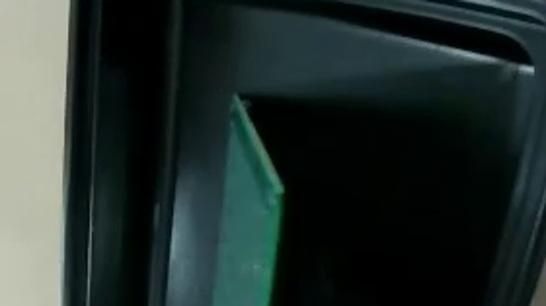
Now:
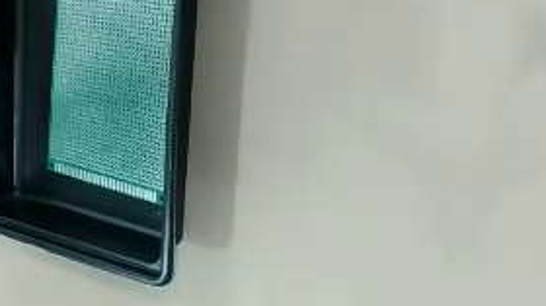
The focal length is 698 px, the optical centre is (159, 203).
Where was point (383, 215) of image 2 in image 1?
out of view
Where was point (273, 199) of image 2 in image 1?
out of view
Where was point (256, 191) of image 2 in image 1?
out of view
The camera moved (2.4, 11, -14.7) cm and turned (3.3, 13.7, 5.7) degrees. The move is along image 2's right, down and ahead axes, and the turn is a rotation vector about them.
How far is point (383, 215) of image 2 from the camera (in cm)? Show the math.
Same point in image 1: out of view, so can't triangulate
Estimated depth ≈ 27.9 cm
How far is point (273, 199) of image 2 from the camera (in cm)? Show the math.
Same point in image 1: out of view, so can't triangulate
Estimated depth ≈ 30.6 cm
